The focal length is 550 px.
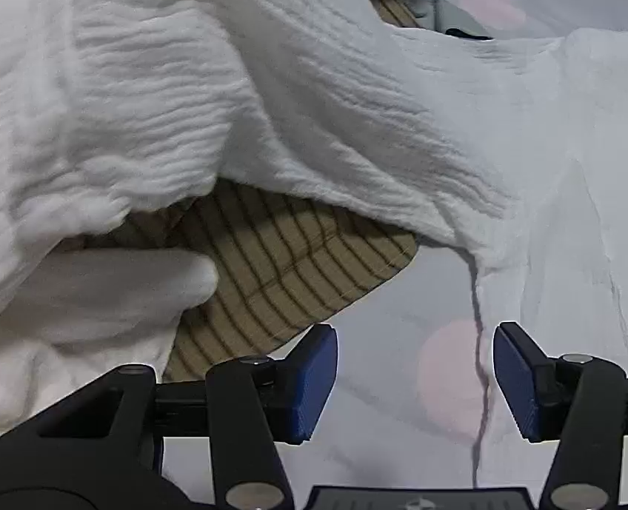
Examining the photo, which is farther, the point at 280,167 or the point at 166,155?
the point at 280,167

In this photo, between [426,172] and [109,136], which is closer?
[109,136]

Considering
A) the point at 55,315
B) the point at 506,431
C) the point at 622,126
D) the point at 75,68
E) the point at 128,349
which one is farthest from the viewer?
the point at 622,126

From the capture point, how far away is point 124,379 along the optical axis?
0.319 feet

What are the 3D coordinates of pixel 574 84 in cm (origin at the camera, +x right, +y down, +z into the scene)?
(20.8, -13.7, 39.1)

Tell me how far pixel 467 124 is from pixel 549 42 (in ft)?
0.504

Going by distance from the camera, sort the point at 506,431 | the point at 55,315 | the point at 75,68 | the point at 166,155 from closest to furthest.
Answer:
the point at 75,68, the point at 166,155, the point at 55,315, the point at 506,431

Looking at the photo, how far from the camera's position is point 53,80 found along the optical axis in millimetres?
150

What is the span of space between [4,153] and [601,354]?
0.325 meters

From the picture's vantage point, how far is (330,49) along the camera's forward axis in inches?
8.75

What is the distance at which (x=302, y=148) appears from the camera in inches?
10.17

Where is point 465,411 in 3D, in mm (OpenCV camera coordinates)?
(78, 86, 279)

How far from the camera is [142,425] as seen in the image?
84mm

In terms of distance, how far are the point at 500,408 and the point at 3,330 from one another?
0.246m

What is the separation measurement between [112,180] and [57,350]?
0.095m

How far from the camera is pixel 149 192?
0.172m

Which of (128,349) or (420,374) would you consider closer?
(128,349)

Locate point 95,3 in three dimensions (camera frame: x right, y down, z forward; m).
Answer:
(-0.072, -0.076, 0.150)

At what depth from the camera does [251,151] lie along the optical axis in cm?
22.8

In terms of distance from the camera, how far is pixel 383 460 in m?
0.263

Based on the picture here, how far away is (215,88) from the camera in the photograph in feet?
0.604

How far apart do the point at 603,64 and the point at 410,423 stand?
1.110ft

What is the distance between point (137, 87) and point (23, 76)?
4.5cm
